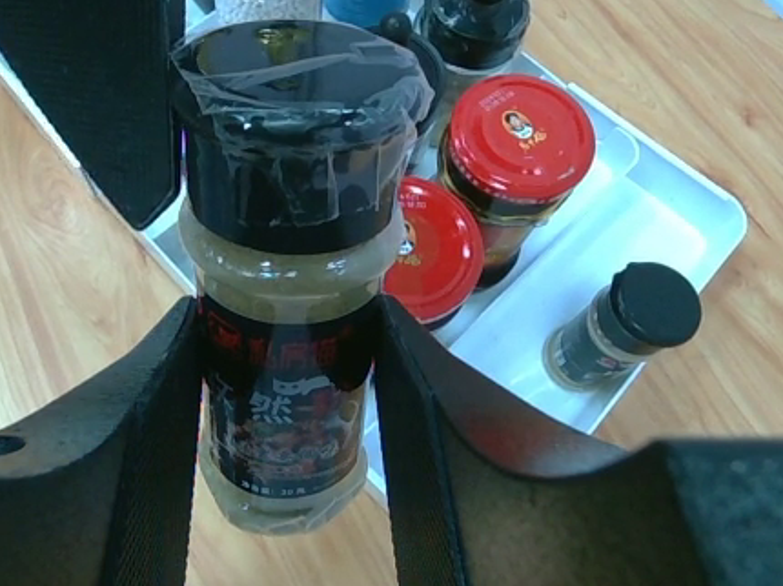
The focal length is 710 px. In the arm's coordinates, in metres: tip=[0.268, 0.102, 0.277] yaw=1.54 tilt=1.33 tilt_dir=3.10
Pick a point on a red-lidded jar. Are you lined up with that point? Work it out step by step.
Red-lidded jar: at (518, 144)
Where the gripper would land if lowered vertically: (292, 318)
Gap right in the image: about 0.104 m
Gap up in the image: about 0.122 m
Image right, in the arm's axes = (cos(yaw), sin(yaw)) = (cos(1.54), sin(1.54)) = (0.031, 1.000)
Image up, in the arm's axes = (-sin(yaw), cos(yaw)) = (-1.000, 0.031)
Move = gap right * image right + gap up * image up = 0.104 * (0.031, 1.000) + 0.122 * (-1.000, 0.031) = (-0.119, 0.108) m
Target = tip + move = (0.268, 0.102) + (-0.119, 0.108) = (0.149, 0.210) m
Distance to move = sqrt((-0.119)^2 + 0.108^2) = 0.161 m
Lined up (within 0.02 m)? 0.161 >= 0.02, so no
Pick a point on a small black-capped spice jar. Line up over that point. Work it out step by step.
Small black-capped spice jar: at (647, 312)
Where the gripper would land if lowered vertically: (292, 318)
Gap right in the image: about 0.166 m
Gap up in the image: about 0.056 m
Image right, in the arm's axes = (cos(yaw), sin(yaw)) = (cos(1.54), sin(1.54)) = (0.031, 1.000)
Image up, in the arm's axes = (-sin(yaw), cos(yaw)) = (-1.000, 0.031)
Move = gap right * image right + gap up * image up = 0.166 * (0.031, 1.000) + 0.056 * (-1.000, 0.031) = (-0.051, 0.168) m
Target = tip + move = (0.268, 0.102) + (-0.051, 0.168) = (0.217, 0.270) m
Distance to move = sqrt((-0.051)^2 + 0.168^2) = 0.176 m
Lined up before the move (within 0.02 m)? 0.176 >= 0.02, so no
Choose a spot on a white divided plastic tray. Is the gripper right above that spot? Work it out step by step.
White divided plastic tray: at (643, 206)
Where the gripper would land if lowered vertically: (292, 318)
Gap right in the image: about 0.237 m
Gap up in the image: about 0.164 m
Image right, in the arm's axes = (cos(yaw), sin(yaw)) = (cos(1.54), sin(1.54)) = (0.031, 1.000)
Image up, in the arm's axes = (-sin(yaw), cos(yaw)) = (-1.000, 0.031)
Move = gap right * image right + gap up * image up = 0.237 * (0.031, 1.000) + 0.164 * (-1.000, 0.031) = (-0.157, 0.242) m
Target = tip + move = (0.268, 0.102) + (-0.157, 0.242) = (0.111, 0.344) m
Distance to move = sqrt((-0.157)^2 + 0.242^2) = 0.288 m
Lined up (within 0.02 m)? 0.288 >= 0.02, so no
